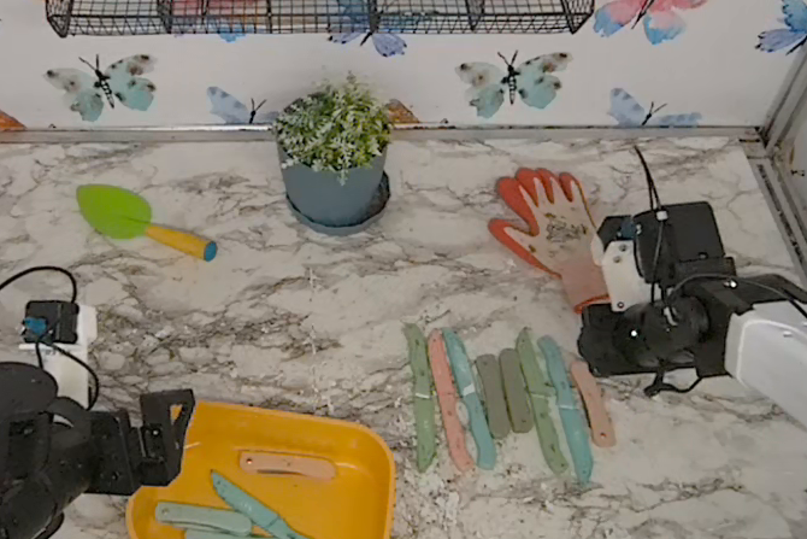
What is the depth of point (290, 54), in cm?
119.6
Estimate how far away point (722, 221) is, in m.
1.147
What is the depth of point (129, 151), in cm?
122.2
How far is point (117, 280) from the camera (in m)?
1.085
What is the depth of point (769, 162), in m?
1.249
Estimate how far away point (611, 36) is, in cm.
116.8
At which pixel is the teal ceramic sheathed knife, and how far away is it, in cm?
(461, 370), 100.2 cm
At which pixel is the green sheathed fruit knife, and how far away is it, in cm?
(417, 333), 103.7 cm
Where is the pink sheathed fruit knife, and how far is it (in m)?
(441, 367), 1.002 m
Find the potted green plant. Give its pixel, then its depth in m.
(334, 139), 1.012 m
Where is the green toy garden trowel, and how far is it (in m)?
(119, 212), 1.155 m
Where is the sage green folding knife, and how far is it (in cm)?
(488, 375), 100.1 cm
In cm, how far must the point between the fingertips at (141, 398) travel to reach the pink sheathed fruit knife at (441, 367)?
37.9
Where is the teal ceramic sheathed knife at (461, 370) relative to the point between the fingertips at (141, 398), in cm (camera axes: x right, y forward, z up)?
31.1, 24.6, -1.7
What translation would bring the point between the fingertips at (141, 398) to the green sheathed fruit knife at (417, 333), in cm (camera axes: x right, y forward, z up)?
26.6, 28.1, 2.0
